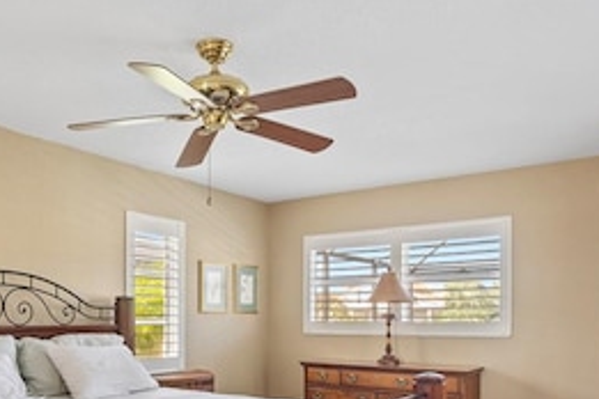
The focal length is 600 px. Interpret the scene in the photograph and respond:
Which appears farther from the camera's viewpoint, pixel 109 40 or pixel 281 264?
pixel 281 264

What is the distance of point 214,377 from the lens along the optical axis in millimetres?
5354

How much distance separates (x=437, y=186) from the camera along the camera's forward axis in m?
5.82

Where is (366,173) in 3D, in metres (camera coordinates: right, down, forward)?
(0.55, -0.18, 5.50)

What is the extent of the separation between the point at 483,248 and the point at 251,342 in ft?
8.01

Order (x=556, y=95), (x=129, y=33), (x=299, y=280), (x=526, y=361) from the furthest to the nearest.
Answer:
(x=299, y=280), (x=526, y=361), (x=556, y=95), (x=129, y=33)

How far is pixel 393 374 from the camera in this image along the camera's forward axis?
5.05 meters

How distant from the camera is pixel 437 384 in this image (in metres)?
3.33

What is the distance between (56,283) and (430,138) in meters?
2.91

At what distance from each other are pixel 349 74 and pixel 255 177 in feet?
7.66

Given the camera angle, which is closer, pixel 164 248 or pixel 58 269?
pixel 58 269

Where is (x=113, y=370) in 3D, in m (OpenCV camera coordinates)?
(-1.19, 1.09, 3.60)

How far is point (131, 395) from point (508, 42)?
112 inches

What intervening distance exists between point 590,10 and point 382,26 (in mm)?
834

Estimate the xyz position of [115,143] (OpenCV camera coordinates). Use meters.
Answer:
(-1.38, -0.40, 4.48)

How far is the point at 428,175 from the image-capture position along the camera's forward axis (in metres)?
5.67

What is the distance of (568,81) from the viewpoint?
361cm

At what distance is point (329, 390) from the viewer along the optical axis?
5.32 m

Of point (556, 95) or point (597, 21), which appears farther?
point (556, 95)

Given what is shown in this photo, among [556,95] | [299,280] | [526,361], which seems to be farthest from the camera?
[299,280]

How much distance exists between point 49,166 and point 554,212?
4.03m

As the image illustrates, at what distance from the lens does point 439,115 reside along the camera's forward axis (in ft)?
13.4

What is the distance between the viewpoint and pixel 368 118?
4071 millimetres
